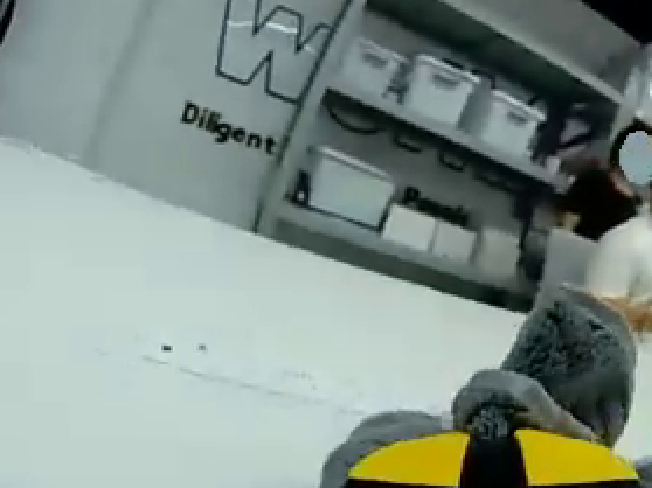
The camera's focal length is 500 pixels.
Of the point at (358, 136) and the point at (321, 225), the one with the larger depth is the point at (358, 136).
Looking at the point at (566, 26) and the point at (295, 416), the one further back is the point at (566, 26).
The camera sees the point at (209, 15) at a depth of 2.3 m.
The distance from the point at (358, 136) to the point at (321, 225) is 0.7 m.
From the viewpoint of this photo, the point at (431, 208) is 2.8 m away.
The actual distance between the point at (431, 208) and the point at (295, 416) is close to 2.5 m.
